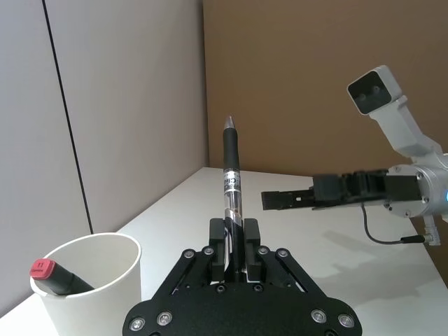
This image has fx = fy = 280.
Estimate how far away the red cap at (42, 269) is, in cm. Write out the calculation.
Real size ≈ 1.4 cm
Edges: (32, 265), (51, 273)
Size in the image = √((51 - 32)² + (273 - 265)²) = 21 px
Depth = focal length · real size / size in the image = 280 · 1.4 / 21 = 18.7 cm
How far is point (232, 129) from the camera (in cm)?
21.2
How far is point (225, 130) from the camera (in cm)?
21.4
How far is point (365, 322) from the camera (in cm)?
31.5
